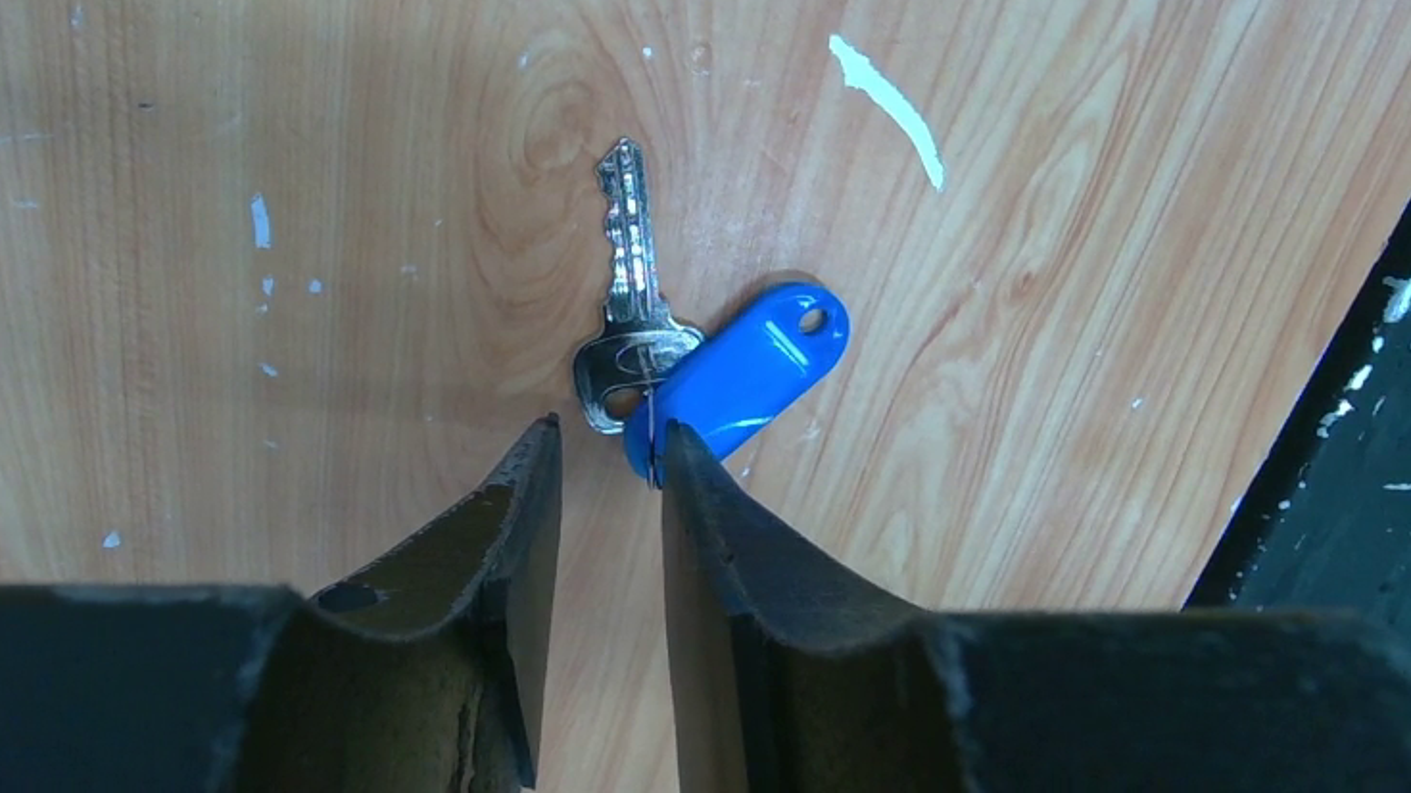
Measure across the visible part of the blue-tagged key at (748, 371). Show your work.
True span ~ 4.8 cm
Opposite edges: (634, 466), (836, 300)
Apparent span = sqrt((836 - 634)**2 + (466 - 300)**2) = 261 px
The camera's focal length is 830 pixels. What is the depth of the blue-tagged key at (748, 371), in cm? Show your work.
Distance = focal length * true span / apparent span = 830 * 4.8 / 261 = 15.3 cm
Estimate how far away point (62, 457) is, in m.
0.147
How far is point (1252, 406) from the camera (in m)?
0.176
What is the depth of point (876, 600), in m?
0.075
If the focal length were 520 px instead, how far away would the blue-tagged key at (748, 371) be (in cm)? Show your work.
Distance = focal length * true span / apparent span = 520 * 4.8 / 261 = 9.6 cm
